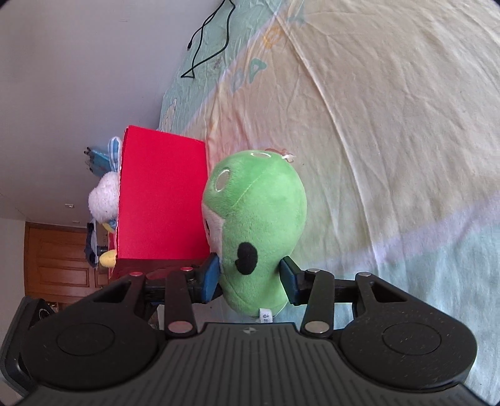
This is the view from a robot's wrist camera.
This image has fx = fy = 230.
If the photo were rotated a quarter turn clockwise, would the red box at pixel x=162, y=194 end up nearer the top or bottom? top
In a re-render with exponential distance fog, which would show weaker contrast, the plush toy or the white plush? the white plush
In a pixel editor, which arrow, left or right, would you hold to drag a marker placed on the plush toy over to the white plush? left
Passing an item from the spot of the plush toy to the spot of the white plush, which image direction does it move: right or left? left
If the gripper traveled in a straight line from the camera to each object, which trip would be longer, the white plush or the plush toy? the white plush
